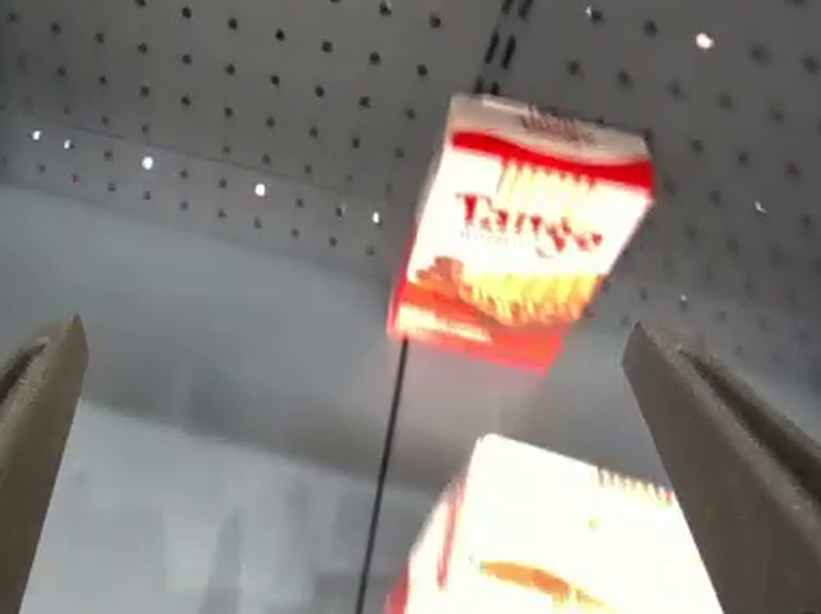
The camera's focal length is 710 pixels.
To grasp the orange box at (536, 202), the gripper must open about 10.9 cm.
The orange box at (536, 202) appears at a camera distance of 36.3 cm.
